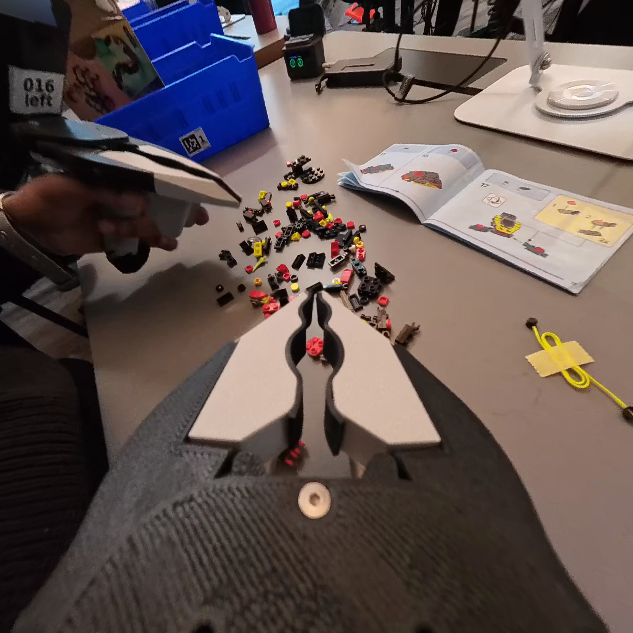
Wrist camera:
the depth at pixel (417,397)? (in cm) Approximately 8 centimetres.
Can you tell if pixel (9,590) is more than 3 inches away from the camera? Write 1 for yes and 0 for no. 1
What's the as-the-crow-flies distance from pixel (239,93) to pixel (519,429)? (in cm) It comes to 54 centimetres.
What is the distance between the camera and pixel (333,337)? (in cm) Looks like 10 centimetres.
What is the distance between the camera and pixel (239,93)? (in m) I'd estimate 0.41 metres.
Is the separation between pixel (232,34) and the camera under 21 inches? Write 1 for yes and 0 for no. 0
